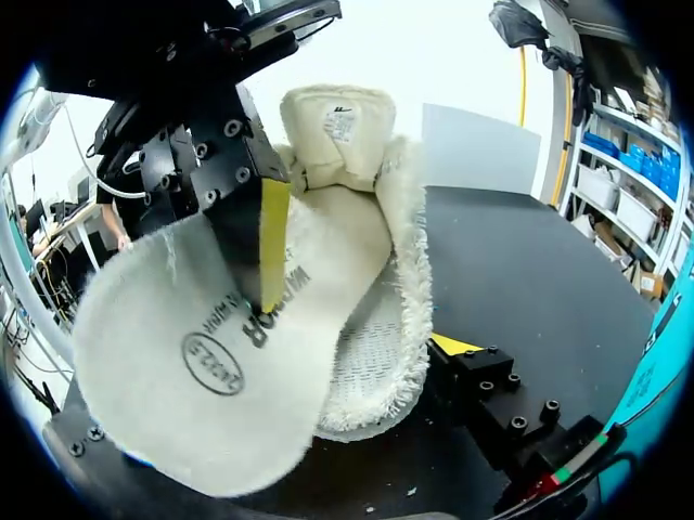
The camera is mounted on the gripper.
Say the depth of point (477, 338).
12.0 cm
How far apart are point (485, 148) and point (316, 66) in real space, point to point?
133.8 cm
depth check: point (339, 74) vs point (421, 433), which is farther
point (339, 74)
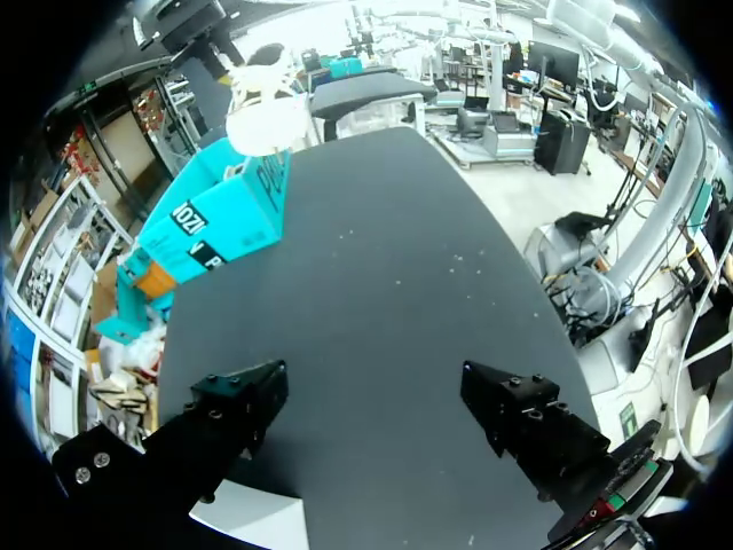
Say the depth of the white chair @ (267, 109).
19.0 cm
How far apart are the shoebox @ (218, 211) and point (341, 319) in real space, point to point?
27.5 cm
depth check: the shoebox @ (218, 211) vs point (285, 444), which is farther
the shoebox @ (218, 211)
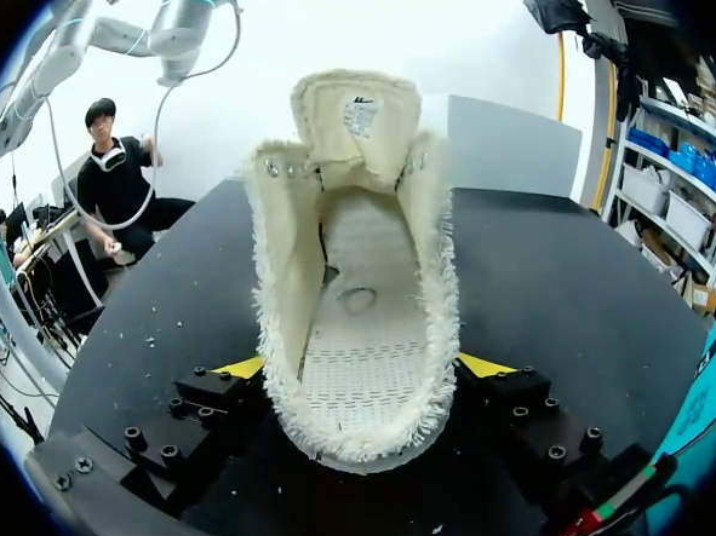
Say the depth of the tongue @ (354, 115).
15.2 cm
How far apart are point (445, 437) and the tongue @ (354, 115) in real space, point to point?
19.2 cm
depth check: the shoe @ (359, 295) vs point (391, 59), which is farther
point (391, 59)
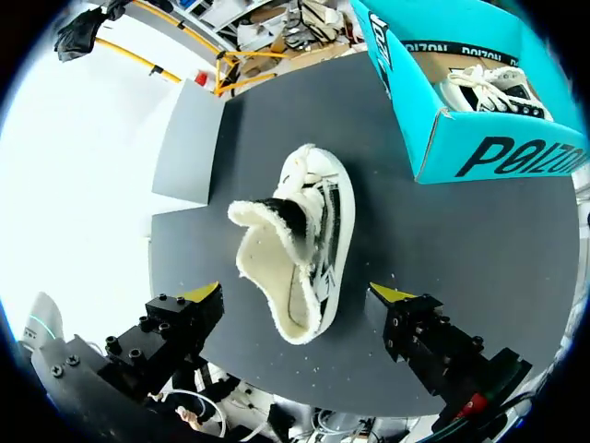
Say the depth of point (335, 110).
28.4 cm
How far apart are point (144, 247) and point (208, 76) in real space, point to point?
187.1 cm
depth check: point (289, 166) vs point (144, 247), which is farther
point (144, 247)
